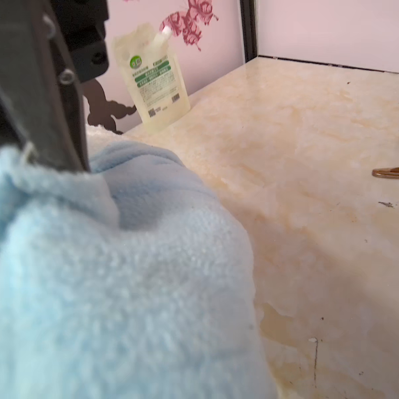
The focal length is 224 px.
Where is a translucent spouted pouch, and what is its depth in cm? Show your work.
Position in the image: (152, 79)
Edges: (127, 87), (179, 66)
Apparent size = √((179 − 127)² + (87 − 66)²) = 56 px
Physical size ≈ 13.4 cm
Depth = focal length × physical size / apparent size = 224 × 13.4 / 56 = 53.6 cm
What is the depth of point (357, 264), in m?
0.234
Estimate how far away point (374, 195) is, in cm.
28.1
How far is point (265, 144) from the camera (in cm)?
40.9
